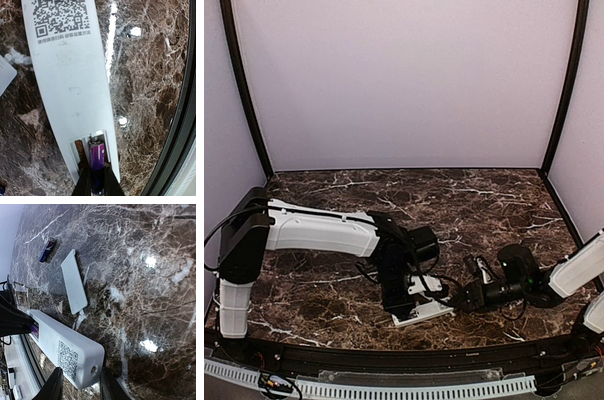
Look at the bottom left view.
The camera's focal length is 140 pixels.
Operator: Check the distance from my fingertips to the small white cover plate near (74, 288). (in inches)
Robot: 2.9 in.
